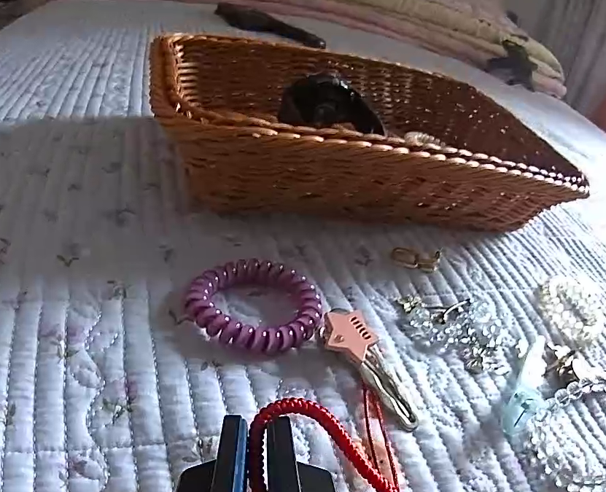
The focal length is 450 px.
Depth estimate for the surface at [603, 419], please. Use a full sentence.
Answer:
The surface at [603, 419] appears at a camera distance of 0.188 metres.
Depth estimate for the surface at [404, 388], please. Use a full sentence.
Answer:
The surface at [404, 388] appears at a camera distance of 0.168 metres.
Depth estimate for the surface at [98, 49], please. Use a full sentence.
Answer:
The surface at [98, 49] appears at a camera distance of 0.469 metres.
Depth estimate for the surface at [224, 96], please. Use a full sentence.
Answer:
The surface at [224, 96] appears at a camera distance of 0.332 metres.
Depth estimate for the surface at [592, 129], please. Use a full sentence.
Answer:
The surface at [592, 129] appears at a camera distance of 1.166 metres.
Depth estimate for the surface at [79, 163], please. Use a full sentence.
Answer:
The surface at [79, 163] appears at a camera distance of 0.245 metres.
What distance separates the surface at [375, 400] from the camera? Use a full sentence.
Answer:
Along the camera's viewing axis, the surface at [375, 400] is 0.162 metres out.
